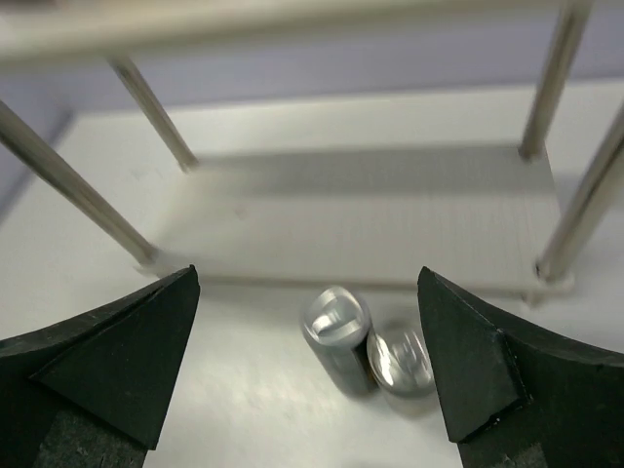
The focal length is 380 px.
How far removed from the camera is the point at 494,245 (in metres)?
0.41

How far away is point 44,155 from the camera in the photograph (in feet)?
1.11

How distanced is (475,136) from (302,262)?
0.34m

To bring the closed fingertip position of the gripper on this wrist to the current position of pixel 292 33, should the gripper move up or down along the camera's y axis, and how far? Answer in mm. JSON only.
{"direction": "up", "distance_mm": 121}

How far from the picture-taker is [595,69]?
0.57 meters

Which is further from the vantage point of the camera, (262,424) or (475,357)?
(262,424)

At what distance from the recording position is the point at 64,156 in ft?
2.61

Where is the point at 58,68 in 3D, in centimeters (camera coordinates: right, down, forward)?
(-16.3, -10.2, 23.7)

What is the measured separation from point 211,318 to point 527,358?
1.570 ft

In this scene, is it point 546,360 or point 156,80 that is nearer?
point 546,360

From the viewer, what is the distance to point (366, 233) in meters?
0.45

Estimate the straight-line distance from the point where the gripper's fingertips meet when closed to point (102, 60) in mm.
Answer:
190

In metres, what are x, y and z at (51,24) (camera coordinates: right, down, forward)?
(-0.185, -0.143, 0.261)

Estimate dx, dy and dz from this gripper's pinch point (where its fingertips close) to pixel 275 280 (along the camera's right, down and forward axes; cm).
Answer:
(-4.6, 3.7, 29.5)

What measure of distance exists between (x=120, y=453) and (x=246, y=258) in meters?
0.37

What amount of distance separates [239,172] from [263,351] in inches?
9.96

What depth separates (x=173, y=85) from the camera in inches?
29.17

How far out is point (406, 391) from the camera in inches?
10.67

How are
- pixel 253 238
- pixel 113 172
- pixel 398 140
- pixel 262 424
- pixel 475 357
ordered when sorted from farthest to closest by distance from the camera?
pixel 113 172 → pixel 398 140 → pixel 253 238 → pixel 262 424 → pixel 475 357

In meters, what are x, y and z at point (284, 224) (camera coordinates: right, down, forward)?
(-0.045, -0.009, 0.482)

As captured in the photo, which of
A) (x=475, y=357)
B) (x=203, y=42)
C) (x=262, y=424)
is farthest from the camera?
(x=262, y=424)

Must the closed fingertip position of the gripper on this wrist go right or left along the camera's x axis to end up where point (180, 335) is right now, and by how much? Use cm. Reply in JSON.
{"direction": "left", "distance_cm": 4.3}

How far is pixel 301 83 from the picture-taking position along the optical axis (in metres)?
0.68

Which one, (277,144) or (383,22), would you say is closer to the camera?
(383,22)

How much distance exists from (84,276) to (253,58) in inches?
17.76

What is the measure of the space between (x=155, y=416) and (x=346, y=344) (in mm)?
197

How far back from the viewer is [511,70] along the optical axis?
588 millimetres
